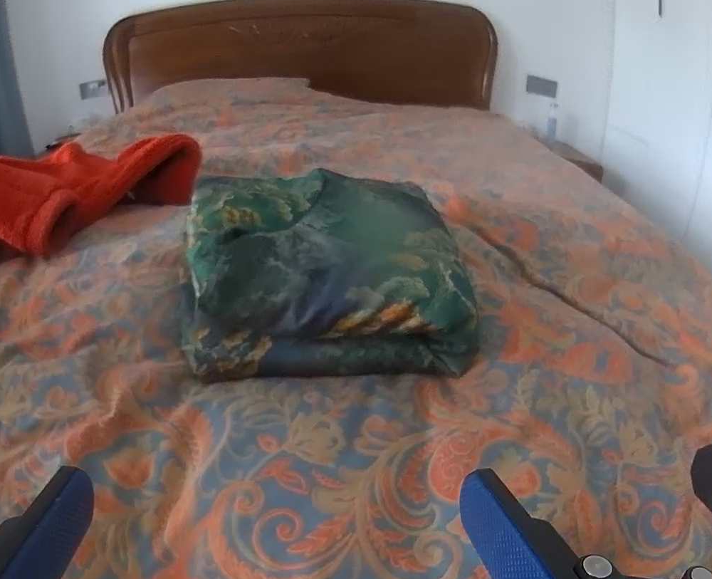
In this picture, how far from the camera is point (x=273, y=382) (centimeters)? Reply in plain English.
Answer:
In this image, the depth of point (x=273, y=382) is roughly 36.6 cm.
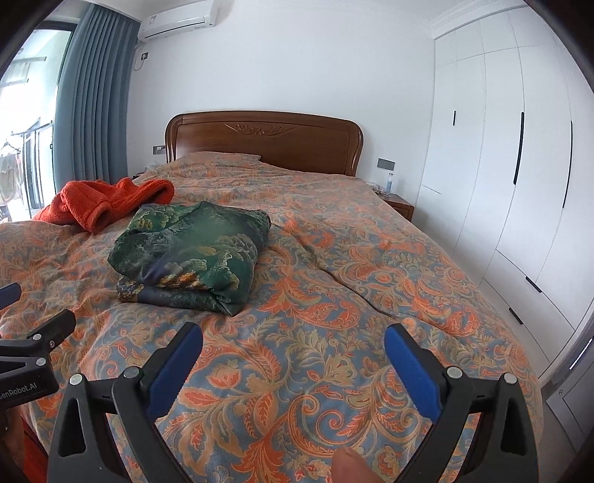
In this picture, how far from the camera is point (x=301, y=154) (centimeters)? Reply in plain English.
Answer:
In this image, the depth of point (x=301, y=154) is roughly 176.8 cm.
